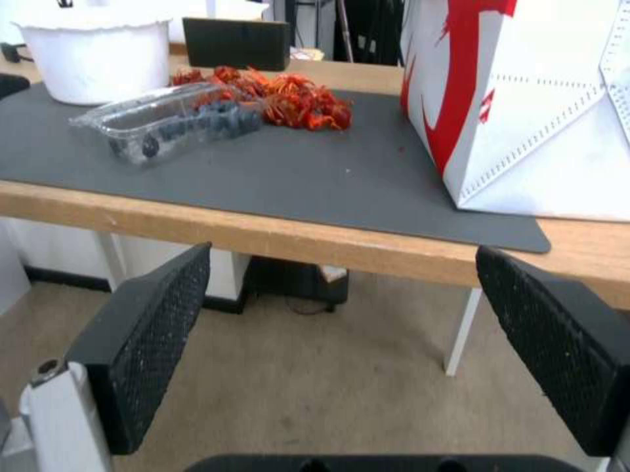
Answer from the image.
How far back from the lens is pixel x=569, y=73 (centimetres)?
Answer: 26.2 centimetres.
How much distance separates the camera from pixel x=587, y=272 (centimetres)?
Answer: 26.1 centimetres.
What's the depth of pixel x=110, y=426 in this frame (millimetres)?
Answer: 70 millimetres.
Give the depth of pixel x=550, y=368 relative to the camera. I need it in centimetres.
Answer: 8.6 centimetres.
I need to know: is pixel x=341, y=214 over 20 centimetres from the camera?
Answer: Yes.
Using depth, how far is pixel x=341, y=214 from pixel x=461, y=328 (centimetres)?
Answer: 89.8 centimetres.
